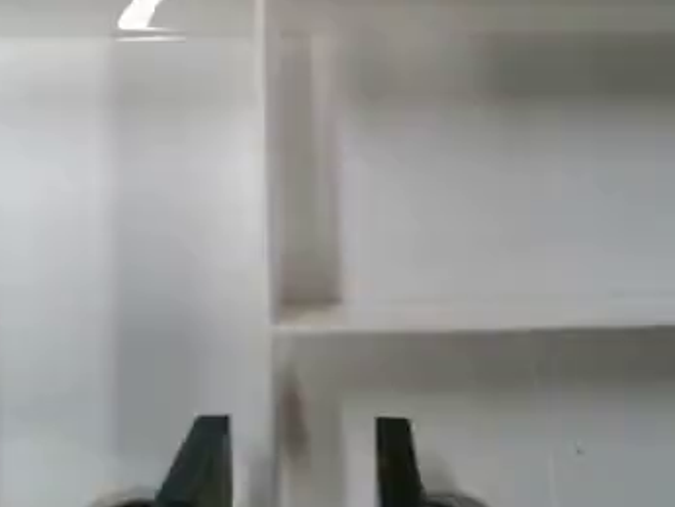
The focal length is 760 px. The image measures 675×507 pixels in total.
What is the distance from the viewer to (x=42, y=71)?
6.86 inches

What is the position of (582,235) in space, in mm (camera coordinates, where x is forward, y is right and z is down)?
(179, 58, -4)

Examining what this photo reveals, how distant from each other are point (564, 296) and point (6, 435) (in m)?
0.13

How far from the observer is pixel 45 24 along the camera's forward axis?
16.7 centimetres

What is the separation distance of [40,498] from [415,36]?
0.454ft

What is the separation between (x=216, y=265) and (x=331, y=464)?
0.176 ft

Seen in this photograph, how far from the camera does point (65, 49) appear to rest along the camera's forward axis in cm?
17.4

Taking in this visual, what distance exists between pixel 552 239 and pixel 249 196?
0.07 m

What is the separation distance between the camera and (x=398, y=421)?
0.15 m

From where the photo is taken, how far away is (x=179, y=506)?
11.9 centimetres

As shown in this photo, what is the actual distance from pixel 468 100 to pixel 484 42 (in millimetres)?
14

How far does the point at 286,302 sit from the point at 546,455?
0.07 m

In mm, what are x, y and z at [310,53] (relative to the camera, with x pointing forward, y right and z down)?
(176, -6, -47)

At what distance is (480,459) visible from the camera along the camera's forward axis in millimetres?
181

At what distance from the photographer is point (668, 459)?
0.596 ft

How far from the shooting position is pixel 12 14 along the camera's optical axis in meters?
0.16

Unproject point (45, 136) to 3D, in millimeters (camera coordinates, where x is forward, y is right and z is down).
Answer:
(175, -68, -27)

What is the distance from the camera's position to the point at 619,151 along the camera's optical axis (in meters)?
0.18
